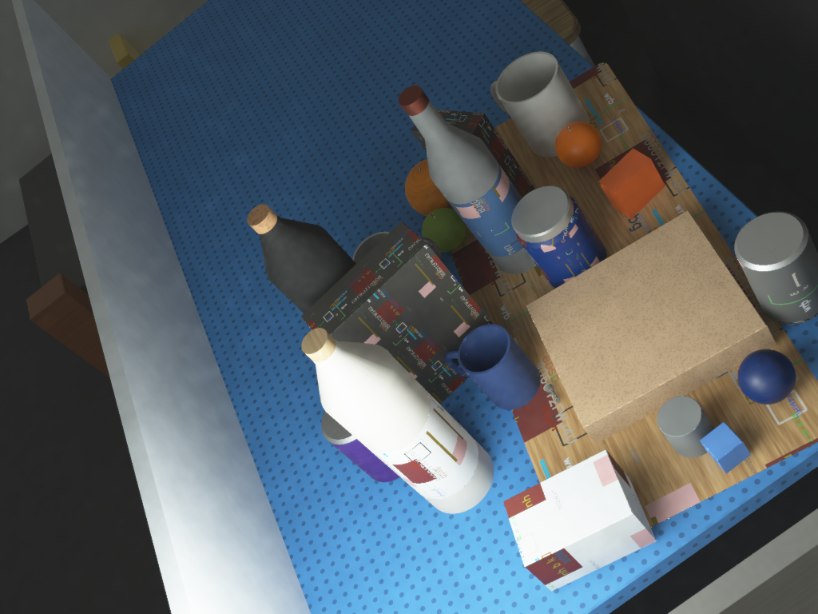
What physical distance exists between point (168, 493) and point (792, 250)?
68.5 centimetres

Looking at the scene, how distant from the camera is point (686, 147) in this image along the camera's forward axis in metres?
2.66

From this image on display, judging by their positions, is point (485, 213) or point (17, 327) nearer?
point (485, 213)

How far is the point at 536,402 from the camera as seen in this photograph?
129.4 centimetres

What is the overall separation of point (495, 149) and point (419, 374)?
30.0 centimetres

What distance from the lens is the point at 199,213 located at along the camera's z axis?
1.86 m

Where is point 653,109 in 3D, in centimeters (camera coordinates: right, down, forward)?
(61.6, -49.9, 278.8)

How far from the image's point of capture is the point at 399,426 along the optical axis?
1.13 metres

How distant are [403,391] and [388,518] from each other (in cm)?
25.0

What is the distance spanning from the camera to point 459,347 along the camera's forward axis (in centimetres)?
128.5

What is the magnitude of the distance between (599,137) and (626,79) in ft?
5.04

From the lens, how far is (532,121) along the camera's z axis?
1.46 meters

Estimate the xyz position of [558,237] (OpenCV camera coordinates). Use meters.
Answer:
(0.174, -0.081, 1.281)

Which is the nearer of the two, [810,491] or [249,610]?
[249,610]

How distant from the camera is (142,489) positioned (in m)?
1.15

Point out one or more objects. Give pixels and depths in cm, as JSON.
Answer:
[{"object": "ball", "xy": [766, 376], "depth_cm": 110.4}, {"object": "mug", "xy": [506, 376], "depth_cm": 125.8}]

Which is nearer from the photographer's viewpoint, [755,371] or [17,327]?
[755,371]

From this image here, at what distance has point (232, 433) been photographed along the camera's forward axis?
1470 millimetres
